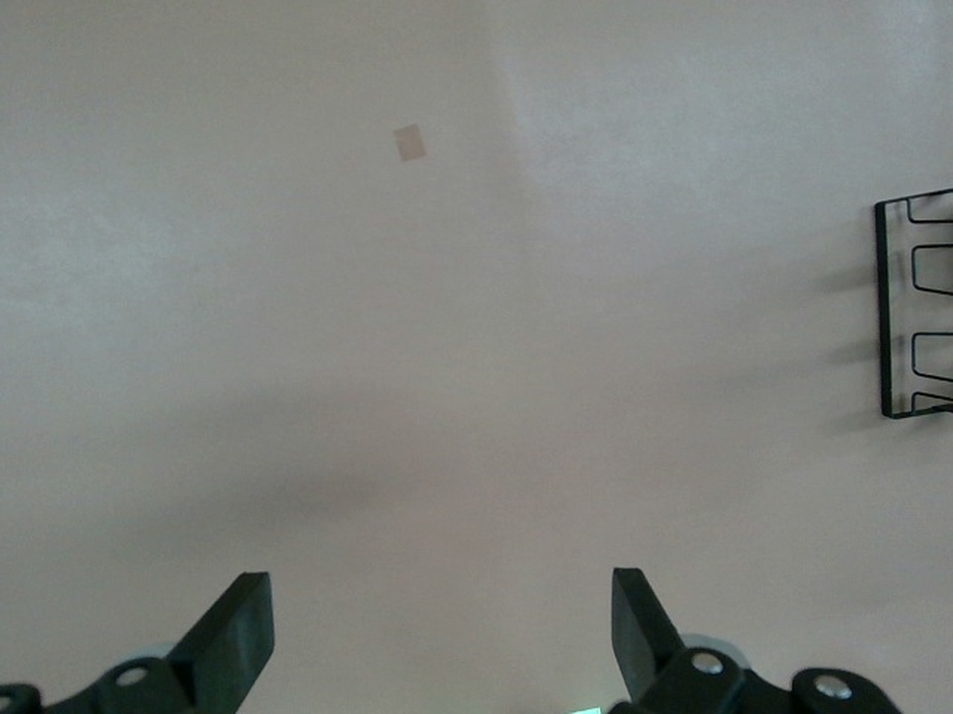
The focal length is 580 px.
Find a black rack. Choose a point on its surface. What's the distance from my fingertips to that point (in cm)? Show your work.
Where the fingertips would meet: at (444, 581), depth ≈ 16.4 cm
Black rack: at (909, 222), depth ≈ 57.5 cm
Ahead = object depth - fingertip depth = 57.5 - 16.4 = 41.1 cm
Right of the fingertips ≈ 44.1 cm
Down from the fingertips ≈ -20.4 cm
Distance = sqrt(ahead^2 + right^2 + down^2) = sqrt(41.1^2 + 44.1^2 + (-20.4)^2) = 63.6 cm
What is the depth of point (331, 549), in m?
0.607
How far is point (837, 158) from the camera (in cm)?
56.2
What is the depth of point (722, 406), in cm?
60.1
